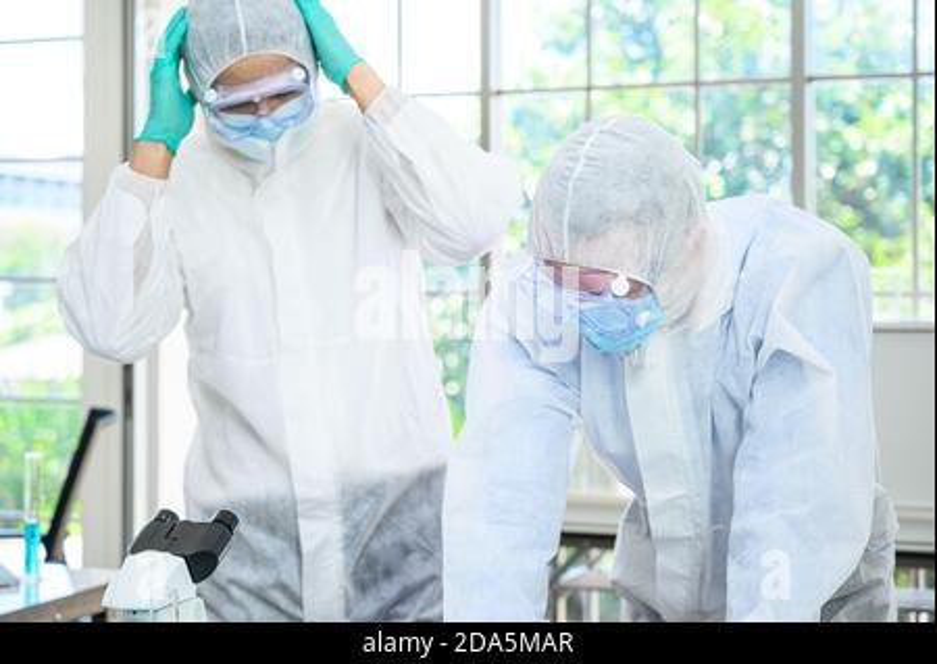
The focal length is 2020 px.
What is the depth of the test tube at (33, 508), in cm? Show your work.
Opposite edges: (32, 451), (32, 580)
Real size ≈ 23.2 cm
Apparent size = 580 - 451 = 129 px
Distance = focal length × real size / apparent size = 2020 × 23.2 / 129 = 363.3 cm
